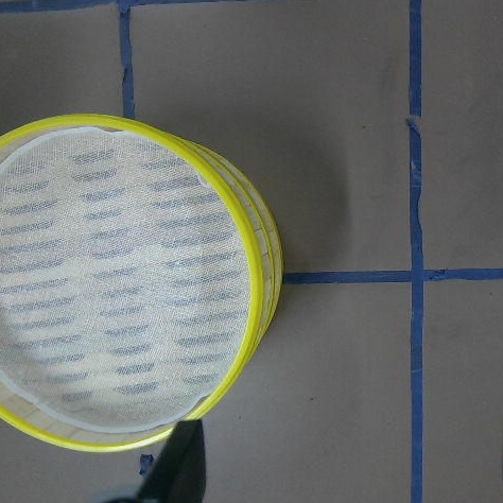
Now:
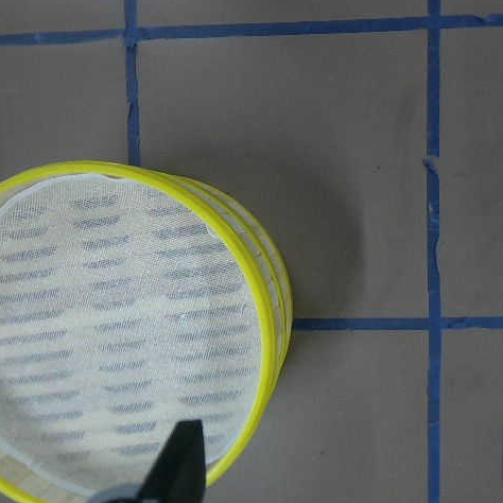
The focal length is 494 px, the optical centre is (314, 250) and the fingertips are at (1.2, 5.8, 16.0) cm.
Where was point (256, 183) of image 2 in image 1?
[246, 142]
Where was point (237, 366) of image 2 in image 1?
[228, 309]
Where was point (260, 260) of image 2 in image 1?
[250, 210]
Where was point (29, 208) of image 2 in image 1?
[30, 163]
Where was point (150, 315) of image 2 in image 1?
[146, 263]
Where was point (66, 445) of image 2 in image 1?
[69, 385]
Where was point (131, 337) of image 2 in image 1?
[129, 284]
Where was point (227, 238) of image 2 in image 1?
[219, 187]
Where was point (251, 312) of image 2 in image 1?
[241, 259]
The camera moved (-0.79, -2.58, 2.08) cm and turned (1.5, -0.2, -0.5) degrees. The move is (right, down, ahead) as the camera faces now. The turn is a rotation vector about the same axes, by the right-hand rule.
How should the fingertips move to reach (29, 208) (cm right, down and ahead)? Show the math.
Same point in image 1: (30, 163)
Lens distortion: small
Without the rotation = (30, 163) rotated by (-1.5, 0.2, 0.5) degrees = (34, 174)
Disparity in y = 174 - 208 = -34 px
Pixels from centre = 174 - 250 = -76 px
Depth = (focal length * move down - pixels from centre * move ahead) / disparity = (494 * (-2.58) - (-76) * 2.08) / (-34) = (-1274.52 - (-158.08)) / (-34) = -1116.44 / (-34) = 32.8 cm
Right of the camera = (x - centre x) * depth / focal length = (29 - 314) * 32.8 / 494 = -18.9 cm
Down from the camera = (y - centre y) * depth / focal length = (208 - 250) * 32.8 / 494 = -2.8 cm
Offset = (right, down, depth) - fingertips = (-18.9, -2.8, 32.8) - (1.2, 5.8, 16.0) = (-20.1, -8.6, 16.8) cm
Is that point where the fingertips would close? no
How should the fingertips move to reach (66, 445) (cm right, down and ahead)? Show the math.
Same point in image 1: (69, 385)
Lens distortion: small
Without the rotation = (69, 385) rotated by (-1.5, 0.2, 0.5) degrees = (68, 397)
Disparity in y = 397 - 445 = -48 px
Pixels from centre = 397 - 250 = 147 px
Depth = (focal length * move down - pixels from centre * move ahead) / disparity = (494 * (-2.58) - 147 * 2.08) / (-48) = (-1274.52 - 305.76) / (-48) = -1580.28 / (-48) = 32.9 cm
Right of the camera = (x - centre x) * depth / focal length = (66 - 314) * 32.9 / 494 = -16.5 cm
Down from the camera = (y - centre y) * depth / focal length = (445 - 250) * 32.9 / 494 = 13.0 cm
Offset = (right, down, depth) - fingertips = (-16.5, 13.0, 32.9) - (1.2, 5.8, 16.0) = (-17.7, 7.2, 16.9) cm
Is that point where the fingertips would close? no
